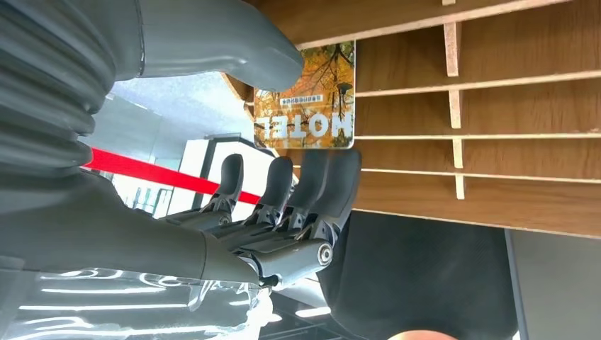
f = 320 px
Is the spot at pixel column 317, row 69 out past 4 inches from the camera? Reply YES or NO.
YES

what's the real distance the hotel key card at column 307, row 95 to the spot at pixel column 476, row 81
Use inches. Tell me briefly.
About 2.7 inches, straight-line.

Say whether the hotel key card at column 307, row 95 is located less than 7.7 inches from the camera that shot this. Reply YES or NO.
YES

How far away does the spot at pixel column 542, row 108 sit from the point where this was shot? Use inches. Tell me briefly.
Close to 4.5 inches.

In this picture, how far from the camera is the spot at pixel column 476, row 81? Use inches. Tell me briefly.
4.3 inches.

What is the true 3D distance from the spot at pixel column 542, row 108 to the spot at pixel column 276, row 120? Use inches. Tell me briefly.
4.3 inches or so.

Let me know the depth of the spot at pixel column 276, row 120. Use inches. Tell me briefly.
The spot at pixel column 276, row 120 sits about 6.2 inches away.

